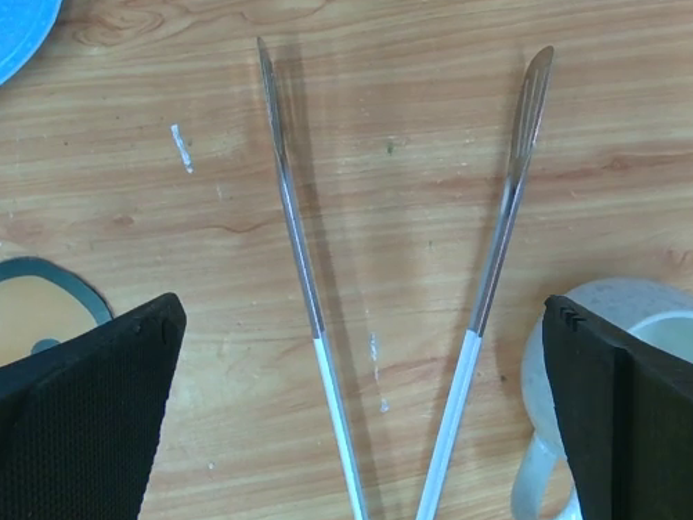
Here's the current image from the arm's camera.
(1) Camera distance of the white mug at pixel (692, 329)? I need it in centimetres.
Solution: Roughly 24.4 centimetres from the viewpoint.
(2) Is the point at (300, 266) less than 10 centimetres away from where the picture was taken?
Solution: No
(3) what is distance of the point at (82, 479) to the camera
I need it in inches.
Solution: Close to 4.1 inches.
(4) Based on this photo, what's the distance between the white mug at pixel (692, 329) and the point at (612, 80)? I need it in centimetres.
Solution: Best guess: 14.1 centimetres.
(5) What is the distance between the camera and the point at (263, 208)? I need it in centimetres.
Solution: Roughly 31.1 centimetres from the viewpoint.
